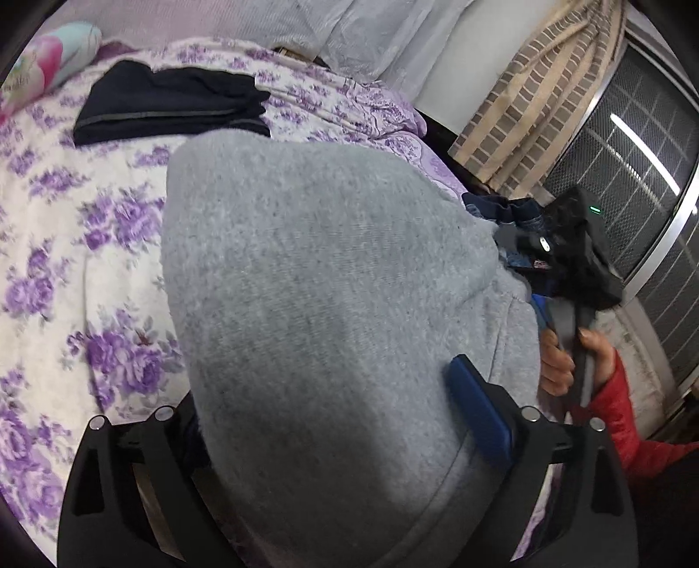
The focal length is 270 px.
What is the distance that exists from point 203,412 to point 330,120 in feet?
2.035

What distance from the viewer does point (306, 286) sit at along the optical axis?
0.310ft

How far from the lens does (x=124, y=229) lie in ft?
0.395

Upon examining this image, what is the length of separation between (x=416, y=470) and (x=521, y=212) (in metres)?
0.599

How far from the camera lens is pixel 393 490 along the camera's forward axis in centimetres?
7.4

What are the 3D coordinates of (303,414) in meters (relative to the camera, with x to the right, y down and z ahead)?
(-0.013, 0.040, 0.076)

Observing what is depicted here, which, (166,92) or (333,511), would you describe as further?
(166,92)

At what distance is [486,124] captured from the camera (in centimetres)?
58.3

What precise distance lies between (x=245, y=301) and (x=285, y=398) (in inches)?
1.27

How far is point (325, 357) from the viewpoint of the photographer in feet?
0.286

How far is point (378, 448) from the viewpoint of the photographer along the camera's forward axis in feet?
0.262

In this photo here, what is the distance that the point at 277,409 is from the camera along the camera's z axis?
0.073m

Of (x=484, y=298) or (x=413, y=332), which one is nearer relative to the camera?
(x=413, y=332)

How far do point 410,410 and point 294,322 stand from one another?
54 millimetres

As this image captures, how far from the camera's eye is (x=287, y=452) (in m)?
0.070

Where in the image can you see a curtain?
(538, 88)

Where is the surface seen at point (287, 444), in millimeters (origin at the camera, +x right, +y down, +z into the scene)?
(-18, 48, 70)

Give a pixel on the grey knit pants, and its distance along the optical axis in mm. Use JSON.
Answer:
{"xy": [332, 306], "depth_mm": 98}
